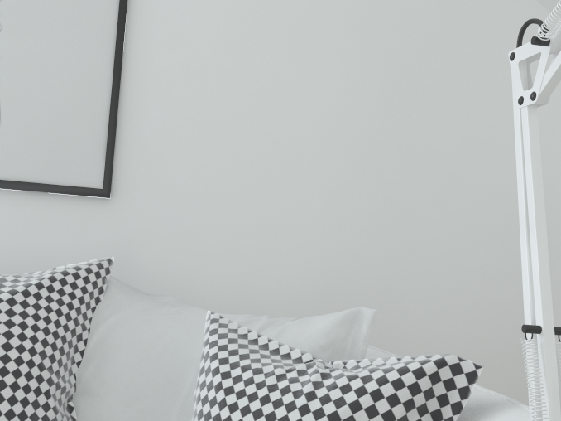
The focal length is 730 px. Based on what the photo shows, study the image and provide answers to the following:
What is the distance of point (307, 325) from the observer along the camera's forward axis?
4.05 ft

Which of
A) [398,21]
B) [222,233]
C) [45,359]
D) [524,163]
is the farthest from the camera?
[398,21]

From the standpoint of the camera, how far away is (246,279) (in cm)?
179

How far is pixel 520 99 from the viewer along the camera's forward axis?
1.89ft

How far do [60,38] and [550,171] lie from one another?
130 centimetres

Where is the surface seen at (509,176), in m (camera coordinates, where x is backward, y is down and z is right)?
(-1.97, -0.09, 0.60)

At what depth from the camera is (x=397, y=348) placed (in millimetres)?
1872

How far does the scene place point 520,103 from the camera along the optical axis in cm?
58

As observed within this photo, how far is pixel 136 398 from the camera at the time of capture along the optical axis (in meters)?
1.22

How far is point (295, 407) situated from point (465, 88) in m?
1.24

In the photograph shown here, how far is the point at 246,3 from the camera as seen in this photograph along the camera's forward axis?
1830 mm

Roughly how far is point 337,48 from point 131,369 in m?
1.01

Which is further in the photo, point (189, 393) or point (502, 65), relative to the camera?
point (502, 65)

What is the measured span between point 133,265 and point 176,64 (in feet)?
1.64

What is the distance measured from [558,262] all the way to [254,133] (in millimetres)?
852

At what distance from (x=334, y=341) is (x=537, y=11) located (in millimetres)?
1258

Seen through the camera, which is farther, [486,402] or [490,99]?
[490,99]

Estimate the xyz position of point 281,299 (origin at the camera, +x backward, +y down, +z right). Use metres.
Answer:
(-1.81, 0.22, 0.00)

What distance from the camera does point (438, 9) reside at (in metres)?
1.95

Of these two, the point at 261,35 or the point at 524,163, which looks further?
the point at 261,35

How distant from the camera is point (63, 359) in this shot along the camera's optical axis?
4.02ft

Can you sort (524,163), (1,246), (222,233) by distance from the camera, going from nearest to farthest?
(524,163) → (1,246) → (222,233)

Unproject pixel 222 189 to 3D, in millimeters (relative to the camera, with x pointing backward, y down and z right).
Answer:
(-1792, -52, -141)
